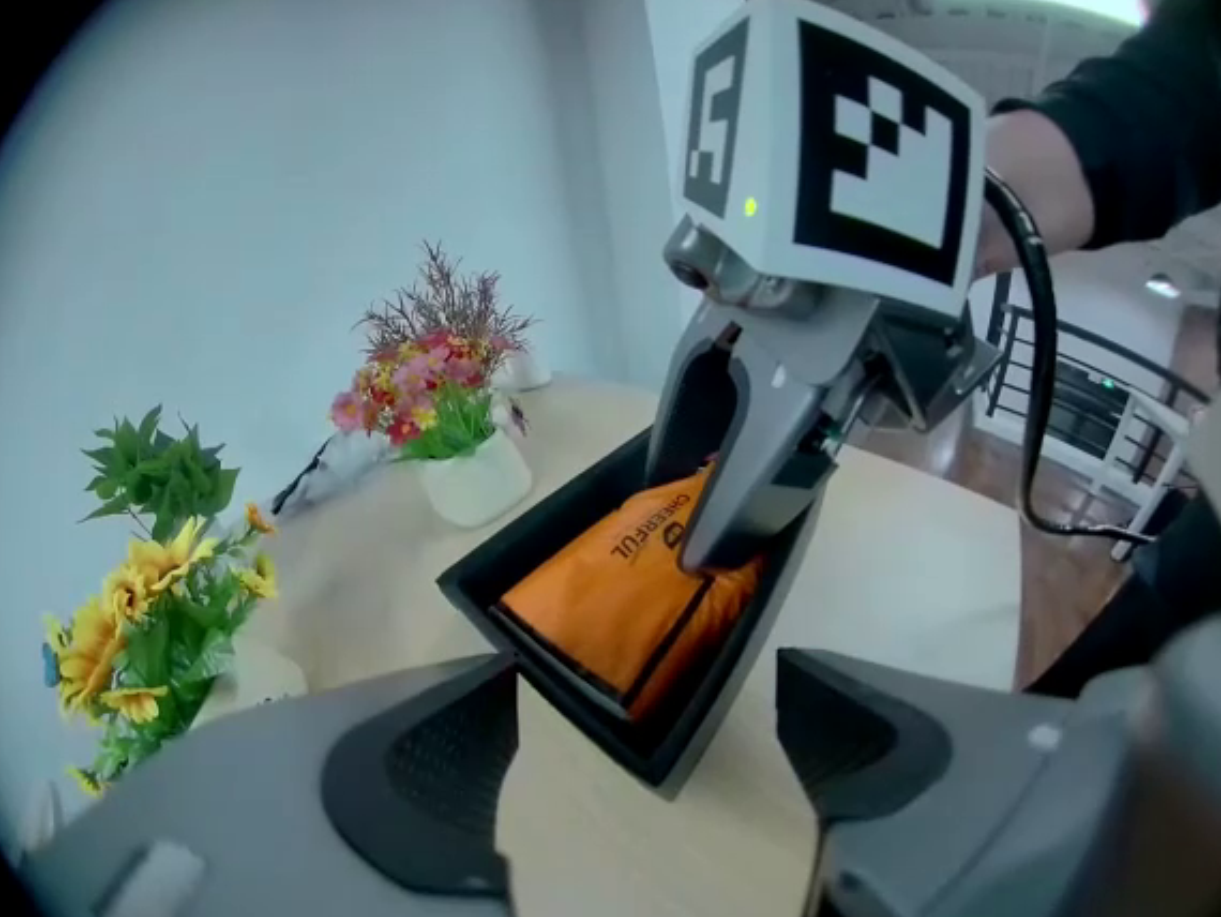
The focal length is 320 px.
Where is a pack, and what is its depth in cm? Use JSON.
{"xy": [607, 592], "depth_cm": 13.6}
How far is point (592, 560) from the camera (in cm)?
14.7
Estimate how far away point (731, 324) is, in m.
0.136
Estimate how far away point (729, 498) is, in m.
0.121
